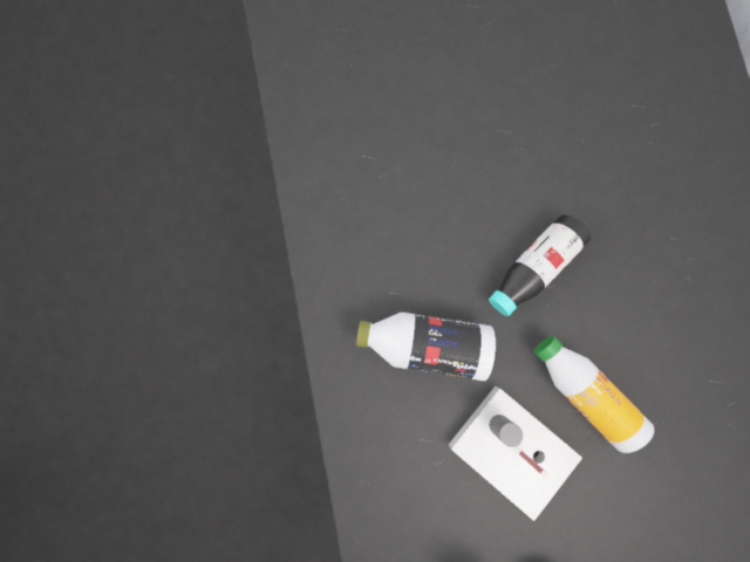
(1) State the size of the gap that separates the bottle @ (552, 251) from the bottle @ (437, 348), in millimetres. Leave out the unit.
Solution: 25
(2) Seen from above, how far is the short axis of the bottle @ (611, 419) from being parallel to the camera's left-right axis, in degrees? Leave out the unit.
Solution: 42
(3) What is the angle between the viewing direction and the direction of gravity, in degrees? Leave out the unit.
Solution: 6
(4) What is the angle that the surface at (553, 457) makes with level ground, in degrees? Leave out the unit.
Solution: 0
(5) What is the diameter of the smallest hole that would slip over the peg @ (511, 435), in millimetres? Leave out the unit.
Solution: 26
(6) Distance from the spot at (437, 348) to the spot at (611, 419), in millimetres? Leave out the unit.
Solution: 211
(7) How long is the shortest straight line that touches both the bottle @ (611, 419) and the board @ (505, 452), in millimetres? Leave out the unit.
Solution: 36
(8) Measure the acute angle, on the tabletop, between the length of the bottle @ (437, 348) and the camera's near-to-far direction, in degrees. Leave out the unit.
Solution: 80
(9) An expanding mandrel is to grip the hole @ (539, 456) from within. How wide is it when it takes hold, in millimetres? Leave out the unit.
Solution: 15
